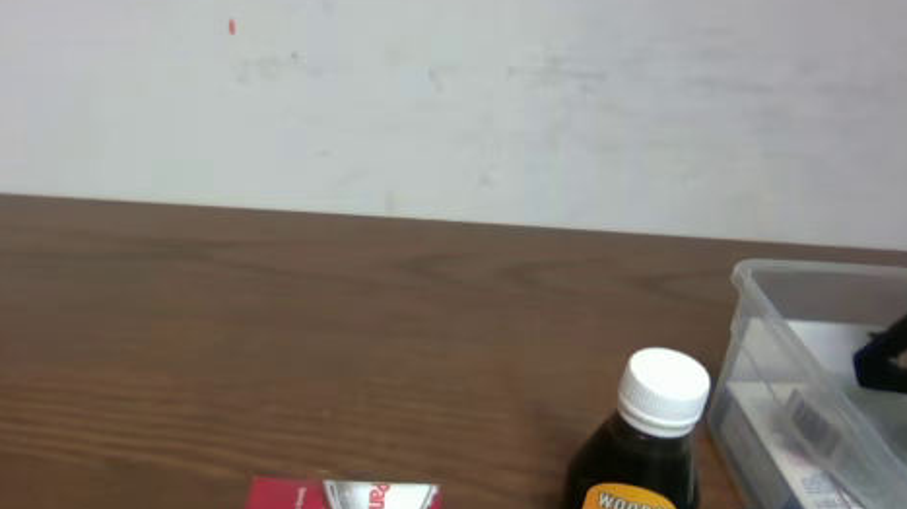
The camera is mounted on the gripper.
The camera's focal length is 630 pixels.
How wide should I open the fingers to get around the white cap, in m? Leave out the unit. 0.029
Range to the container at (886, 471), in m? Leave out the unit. 0.240
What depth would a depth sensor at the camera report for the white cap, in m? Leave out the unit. 0.229
